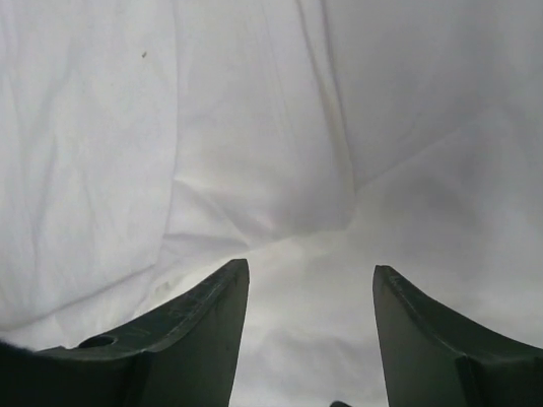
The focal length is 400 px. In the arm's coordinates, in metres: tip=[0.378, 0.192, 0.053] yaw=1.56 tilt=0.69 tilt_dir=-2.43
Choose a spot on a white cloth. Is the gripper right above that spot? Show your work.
White cloth: at (437, 130)
Spot straight below the gripper: (344, 243)
Error right in the image ≈ 0.035 m
Error up in the image ≈ 0.051 m
Image right, in the arm's axes = (cos(yaw), sin(yaw)) = (cos(1.56), sin(1.56)) = (0.011, 1.000)
Image up, in the arm's axes = (-sin(yaw), cos(yaw)) = (-1.000, 0.011)
Move = error right · image right + error up · image up = 0.035 · (0.011, 1.000) + 0.051 · (-1.000, 0.011) = (-0.051, 0.036) m
New position = tip + move = (0.378, 0.192) + (-0.051, 0.036) = (0.327, 0.228) m
Length of the move = √((-0.051)² + 0.036²) = 0.062 m
Lined up (within 0.02 m)? 0.062 ≥ 0.02, so no
